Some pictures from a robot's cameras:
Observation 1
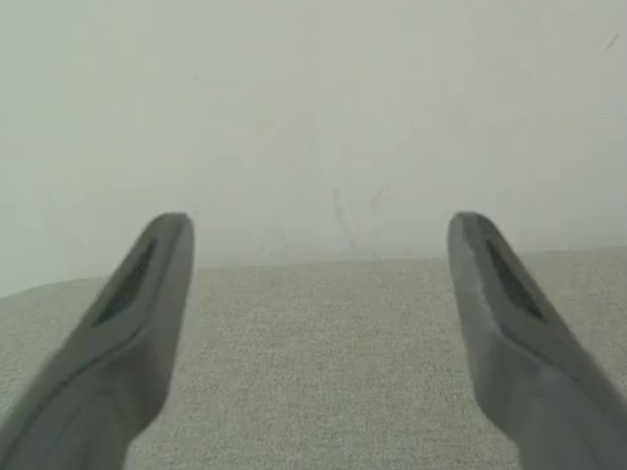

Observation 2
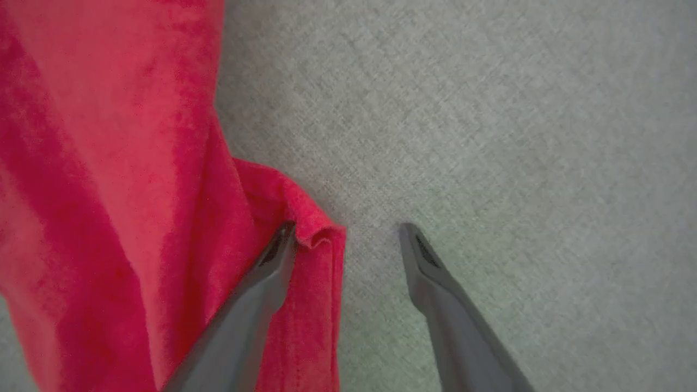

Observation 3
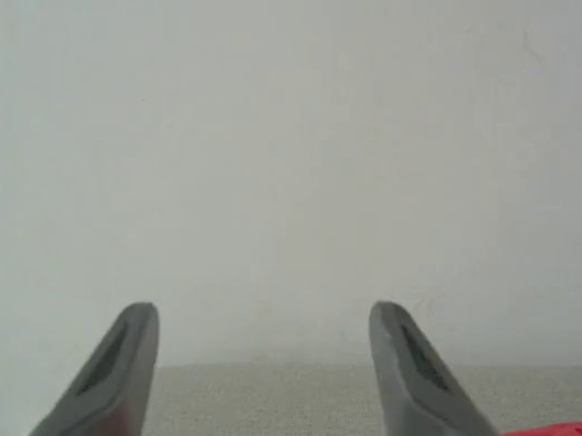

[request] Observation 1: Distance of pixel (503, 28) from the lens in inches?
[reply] The camera is 19.4 inches from pixel (503, 28).
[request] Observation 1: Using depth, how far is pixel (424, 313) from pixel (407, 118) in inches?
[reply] That's roughly 8.1 inches.
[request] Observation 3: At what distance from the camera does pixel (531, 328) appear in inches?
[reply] The camera is 20.2 inches from pixel (531, 328).
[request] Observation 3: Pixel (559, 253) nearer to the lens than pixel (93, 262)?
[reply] Yes.
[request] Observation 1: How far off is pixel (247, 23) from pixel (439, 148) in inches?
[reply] Close to 7.5 inches.
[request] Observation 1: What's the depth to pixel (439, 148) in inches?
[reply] 21.6 inches or so.
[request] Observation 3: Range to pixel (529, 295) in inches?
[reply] It's 19.7 inches away.
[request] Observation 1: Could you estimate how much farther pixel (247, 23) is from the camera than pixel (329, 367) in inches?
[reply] Around 5.7 inches, I think.
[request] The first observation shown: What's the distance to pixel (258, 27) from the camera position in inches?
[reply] Estimated at 19.8 inches.
